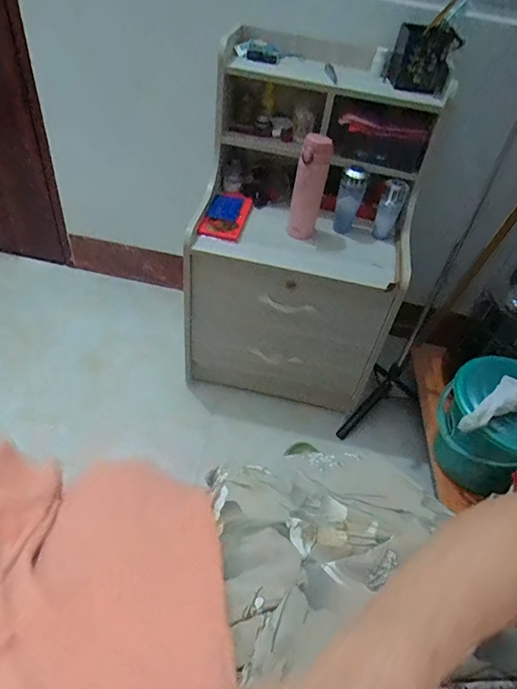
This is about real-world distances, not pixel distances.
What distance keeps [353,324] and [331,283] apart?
0.127 m

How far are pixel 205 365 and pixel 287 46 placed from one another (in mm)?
792

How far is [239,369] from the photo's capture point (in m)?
1.265

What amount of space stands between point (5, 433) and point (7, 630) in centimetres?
103.9

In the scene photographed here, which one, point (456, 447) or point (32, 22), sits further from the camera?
point (32, 22)

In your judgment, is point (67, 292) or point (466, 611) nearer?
point (466, 611)

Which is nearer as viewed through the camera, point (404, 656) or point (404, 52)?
point (404, 656)

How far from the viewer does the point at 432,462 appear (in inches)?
46.58

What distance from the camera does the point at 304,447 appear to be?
115.7 cm

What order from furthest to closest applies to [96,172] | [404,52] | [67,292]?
[67,292]
[96,172]
[404,52]

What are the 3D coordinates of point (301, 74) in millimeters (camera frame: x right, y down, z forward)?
(94, -597, 1016)

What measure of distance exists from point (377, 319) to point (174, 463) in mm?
677

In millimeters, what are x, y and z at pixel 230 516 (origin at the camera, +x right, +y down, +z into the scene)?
(-30, 185, 497)

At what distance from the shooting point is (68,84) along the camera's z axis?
4.085 feet

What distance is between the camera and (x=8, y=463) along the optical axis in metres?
0.624

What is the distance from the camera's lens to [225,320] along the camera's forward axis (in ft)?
3.802

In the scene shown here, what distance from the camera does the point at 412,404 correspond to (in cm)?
133.8

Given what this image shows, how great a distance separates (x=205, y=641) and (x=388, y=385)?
43.13 inches

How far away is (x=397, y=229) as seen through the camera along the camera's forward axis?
110.5 centimetres

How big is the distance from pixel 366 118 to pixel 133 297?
96.9cm

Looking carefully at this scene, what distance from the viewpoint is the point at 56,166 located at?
144.9 cm

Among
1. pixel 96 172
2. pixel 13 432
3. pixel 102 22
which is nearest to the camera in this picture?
pixel 102 22

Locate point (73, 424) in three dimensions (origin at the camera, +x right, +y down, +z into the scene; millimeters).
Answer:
(-519, 224, 1295)
